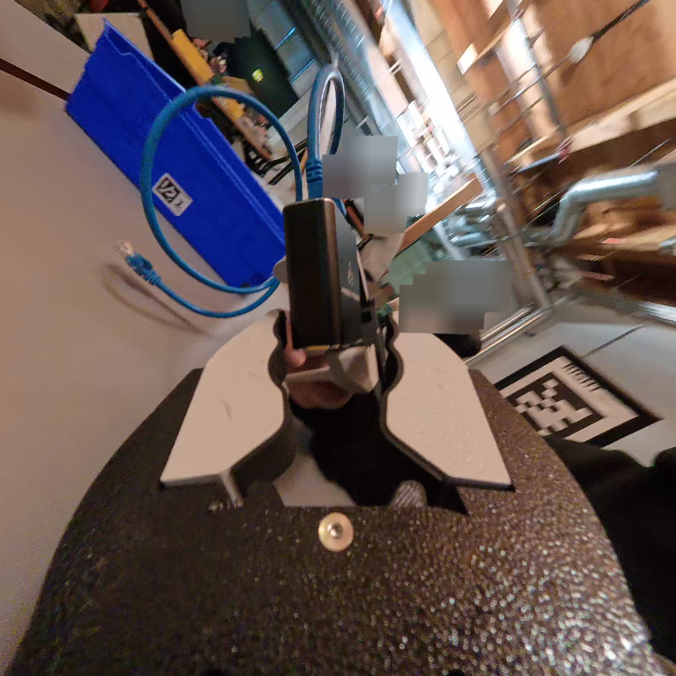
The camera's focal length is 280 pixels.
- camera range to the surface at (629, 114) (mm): 2066
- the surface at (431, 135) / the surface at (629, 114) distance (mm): 3146
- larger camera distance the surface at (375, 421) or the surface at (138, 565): surface at (375, 421)
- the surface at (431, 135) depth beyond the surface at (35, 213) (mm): 4442
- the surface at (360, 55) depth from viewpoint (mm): 4551
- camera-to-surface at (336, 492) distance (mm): 322
